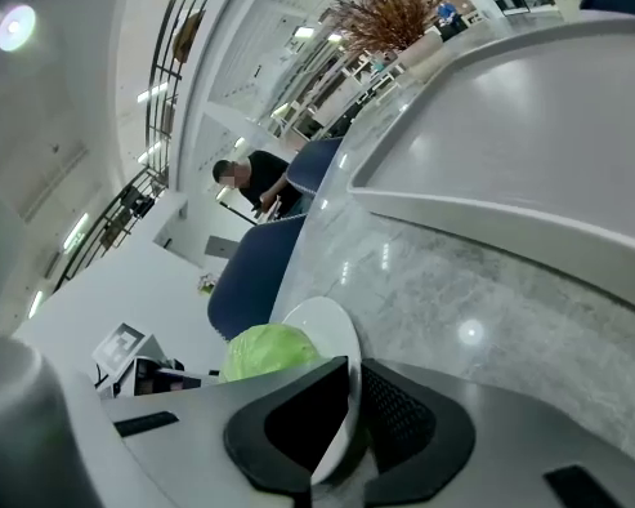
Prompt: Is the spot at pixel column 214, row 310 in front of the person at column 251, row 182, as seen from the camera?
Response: Yes

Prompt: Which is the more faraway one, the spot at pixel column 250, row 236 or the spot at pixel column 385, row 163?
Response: The spot at pixel column 250, row 236 is the farther one.

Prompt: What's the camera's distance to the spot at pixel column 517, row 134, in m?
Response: That's 0.071 metres.

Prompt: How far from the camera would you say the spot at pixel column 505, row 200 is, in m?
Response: The spot at pixel column 505, row 200 sits about 0.067 metres away.

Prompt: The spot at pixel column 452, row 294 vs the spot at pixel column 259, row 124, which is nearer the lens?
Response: The spot at pixel column 452, row 294 is nearer.

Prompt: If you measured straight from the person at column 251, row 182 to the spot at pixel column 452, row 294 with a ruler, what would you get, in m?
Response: That's roughly 1.658 metres.

